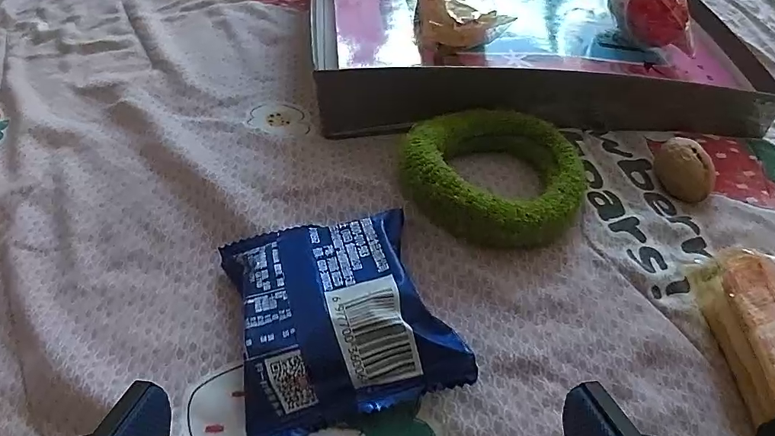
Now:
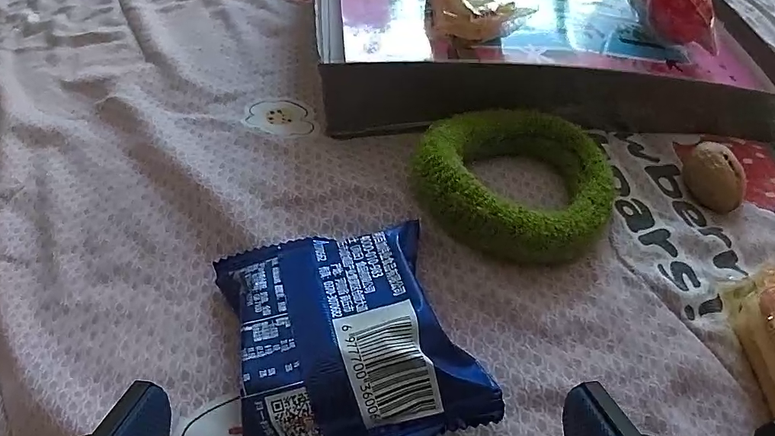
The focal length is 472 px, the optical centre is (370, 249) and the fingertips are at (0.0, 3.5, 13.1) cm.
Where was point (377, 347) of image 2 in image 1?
[363, 314]
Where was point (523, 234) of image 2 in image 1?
[497, 220]
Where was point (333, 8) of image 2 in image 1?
[328, 18]
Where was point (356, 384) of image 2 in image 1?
[345, 348]
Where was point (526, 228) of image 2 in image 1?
[499, 214]
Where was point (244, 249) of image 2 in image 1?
[247, 236]
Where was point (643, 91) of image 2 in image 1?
[619, 91]
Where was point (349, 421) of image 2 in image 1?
[339, 383]
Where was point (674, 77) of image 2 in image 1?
[650, 78]
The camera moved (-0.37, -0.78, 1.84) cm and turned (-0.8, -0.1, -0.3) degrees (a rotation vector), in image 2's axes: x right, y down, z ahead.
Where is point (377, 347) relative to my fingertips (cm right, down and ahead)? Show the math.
In image 1: (363, 314)
Lens distortion: small
Corrected for the turn = (363, 314) rotated by (0.8, 0.1, 0.3) degrees = (364, 307)
Disparity in y = 307 - 347 = -40 px
Pixels from centre = 307 - 249 = 58 px
Depth = (focal length * move down - pixels from centre * move ahead) / disparity = (472 * (-0.78) - 58 * 1.84) / (-40) = (-368.16 - 106.72) / (-40) = -474.88 / (-40) = 11.9 cm
Right of the camera = (x - centre x) * depth / focal length = (377 - 370) * 11.9 / 472 = 0.2 cm
Down from the camera = (y - centre y) * depth / focal length = (347 - 249) * 11.9 / 472 = 2.5 cm
Offset = (right, down, depth) - fingertips = (0.2, 2.5, 11.9) - (0.0, 3.5, 13.1) = (0.2, -1.0, -1.2) cm
Would the fingertips close on that exact spot? maybe
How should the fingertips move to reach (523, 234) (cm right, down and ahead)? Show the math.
In image 1: (497, 220)
Lens distortion: too large to triangulate
Estimated depth ~ 14.8 cm
Right of the camera ~ 5.0 cm
Down from the camera ~ -0.5 cm
Offset = (right, down, depth) - fingertips = (5.0, -0.5, 14.8) - (0.0, 3.5, 13.1) = (5.0, -4.0, 1.7) cm
Would the fingertips close on that exact spot? no
